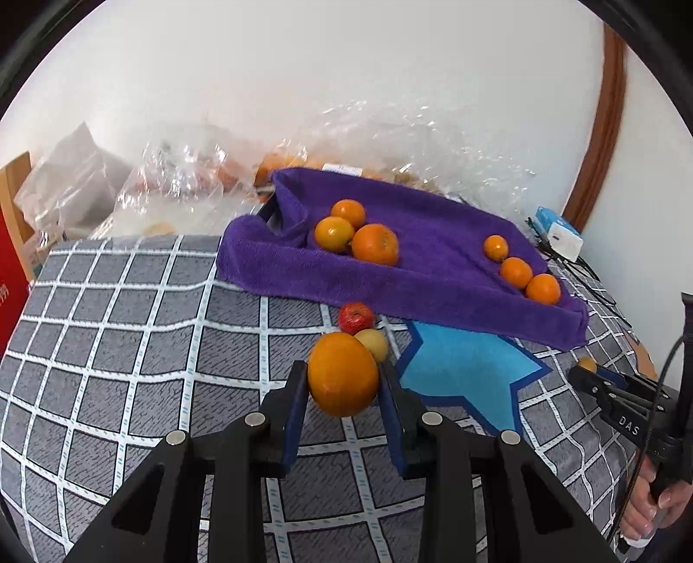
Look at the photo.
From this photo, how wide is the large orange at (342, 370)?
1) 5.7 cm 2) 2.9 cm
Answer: 2
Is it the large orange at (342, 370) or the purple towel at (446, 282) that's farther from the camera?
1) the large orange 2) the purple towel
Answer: 2
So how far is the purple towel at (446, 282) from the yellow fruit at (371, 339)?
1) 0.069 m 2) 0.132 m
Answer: 1
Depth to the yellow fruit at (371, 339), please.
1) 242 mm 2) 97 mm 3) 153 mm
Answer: 3
